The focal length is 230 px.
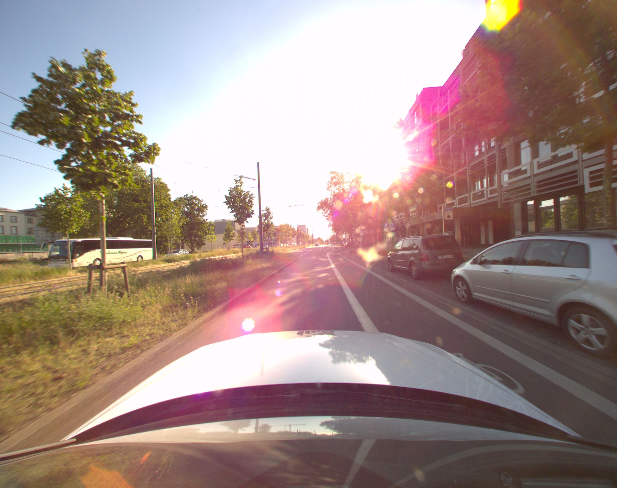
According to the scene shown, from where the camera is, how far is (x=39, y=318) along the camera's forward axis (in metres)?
4.12

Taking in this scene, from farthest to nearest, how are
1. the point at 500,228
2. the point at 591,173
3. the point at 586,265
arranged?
the point at 500,228, the point at 591,173, the point at 586,265

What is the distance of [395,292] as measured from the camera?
696 cm

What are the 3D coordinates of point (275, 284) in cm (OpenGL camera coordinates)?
(-141, -158, -881)

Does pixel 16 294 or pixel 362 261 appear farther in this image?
pixel 362 261

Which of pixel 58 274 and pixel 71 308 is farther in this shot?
pixel 58 274

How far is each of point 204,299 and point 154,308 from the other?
119cm

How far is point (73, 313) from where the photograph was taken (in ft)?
13.1

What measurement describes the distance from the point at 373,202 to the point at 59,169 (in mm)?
28833

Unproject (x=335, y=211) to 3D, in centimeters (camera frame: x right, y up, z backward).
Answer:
(509, 692, -5244)

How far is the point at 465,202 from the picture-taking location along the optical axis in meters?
26.0

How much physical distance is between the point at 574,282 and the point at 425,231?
3007cm

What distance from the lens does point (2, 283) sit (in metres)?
10.7

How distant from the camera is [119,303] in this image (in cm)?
456

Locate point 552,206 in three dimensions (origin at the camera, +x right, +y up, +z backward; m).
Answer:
(14.16, 2.11, -13.66)

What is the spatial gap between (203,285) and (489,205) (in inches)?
831

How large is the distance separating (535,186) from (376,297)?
13759mm

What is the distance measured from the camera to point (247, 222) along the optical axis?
15.9 meters

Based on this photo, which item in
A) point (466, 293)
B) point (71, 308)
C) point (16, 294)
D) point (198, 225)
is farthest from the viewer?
point (198, 225)

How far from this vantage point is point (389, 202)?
54.6 ft

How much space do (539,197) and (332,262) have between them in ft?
45.2

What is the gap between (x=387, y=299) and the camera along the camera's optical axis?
6.27 meters

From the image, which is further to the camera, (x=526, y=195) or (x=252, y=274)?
(x=526, y=195)
